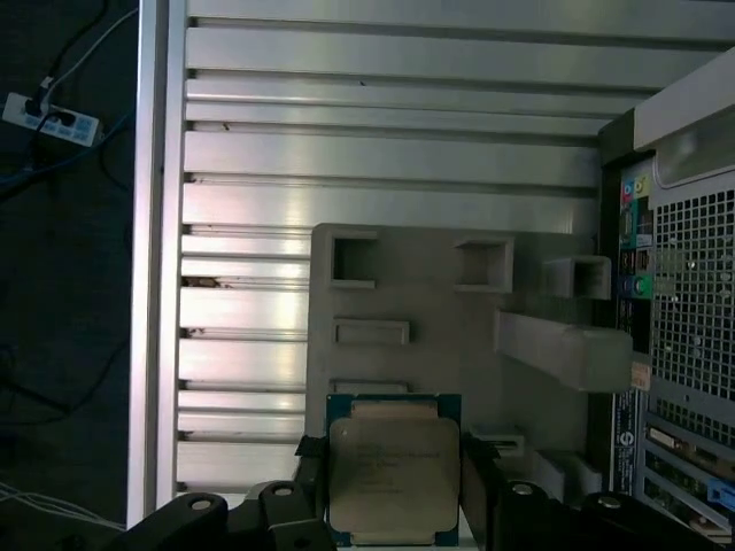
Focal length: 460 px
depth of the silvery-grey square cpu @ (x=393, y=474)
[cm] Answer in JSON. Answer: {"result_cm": 14.2}
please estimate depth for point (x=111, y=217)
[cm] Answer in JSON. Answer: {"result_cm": 114.1}
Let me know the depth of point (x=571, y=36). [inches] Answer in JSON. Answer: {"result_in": 13.8}
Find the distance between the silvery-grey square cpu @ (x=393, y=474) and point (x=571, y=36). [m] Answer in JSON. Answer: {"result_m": 0.361}
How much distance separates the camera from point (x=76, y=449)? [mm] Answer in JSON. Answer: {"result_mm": 1159}
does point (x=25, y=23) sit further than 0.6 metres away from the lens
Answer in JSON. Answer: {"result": true}
